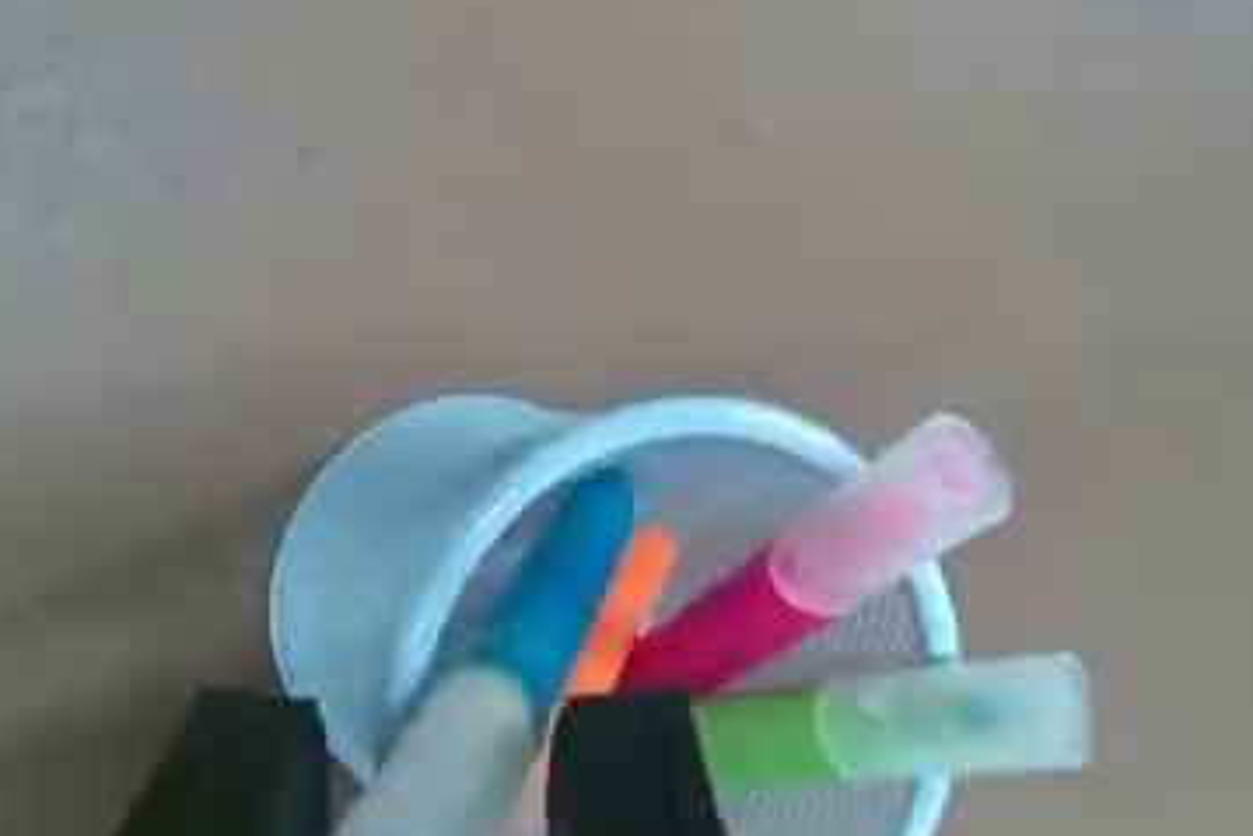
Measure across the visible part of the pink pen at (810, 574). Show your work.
Actual size ~ 1.5 cm
Opposite edges: (783, 534), (840, 618)
Size in the image = sqrt((840 - 783)**2 + (618 - 534)**2) = 102 px
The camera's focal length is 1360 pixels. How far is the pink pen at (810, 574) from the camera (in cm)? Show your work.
Depth = focal length * actual size / size in the image = 1360 * 1.5 / 102 = 20.0 cm
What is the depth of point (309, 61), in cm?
26.3
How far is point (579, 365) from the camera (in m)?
0.28
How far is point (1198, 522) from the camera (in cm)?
34.5
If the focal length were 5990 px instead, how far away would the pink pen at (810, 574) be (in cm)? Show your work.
Depth = focal length * actual size / size in the image = 5990 * 1.5 / 102 = 88.1 cm
